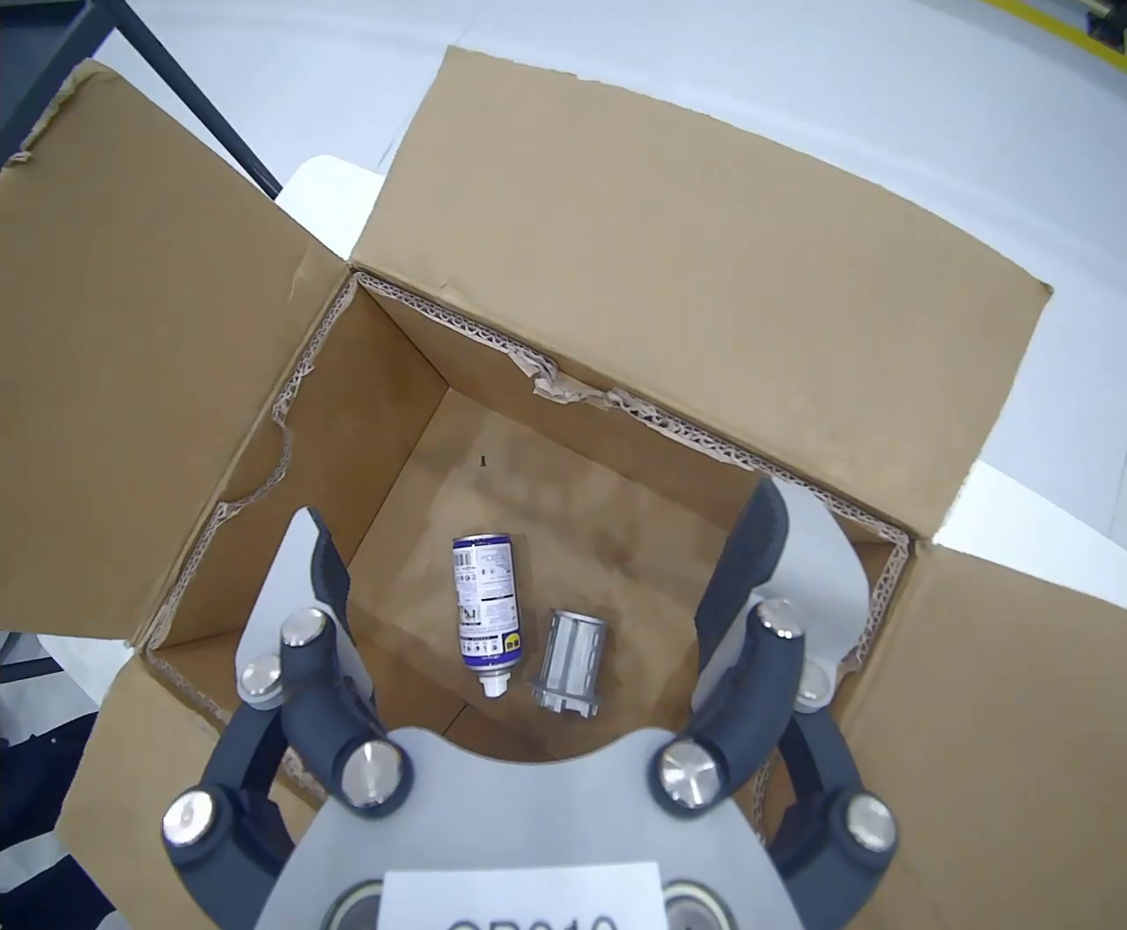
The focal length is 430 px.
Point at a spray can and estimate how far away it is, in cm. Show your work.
Position in the image: (486, 608)
Opposite edges: (482, 534), (494, 698)
Size in pixels = √((494 − 482)² + (698 − 534)²) = 164 px
Physical size ≈ 11.4 cm
Distance = focal length × physical size ÷ size in pixels = 430 × 11.4 ÷ 164 = 29.9 cm
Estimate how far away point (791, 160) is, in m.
0.182
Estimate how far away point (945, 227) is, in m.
0.171
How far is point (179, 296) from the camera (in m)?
0.172
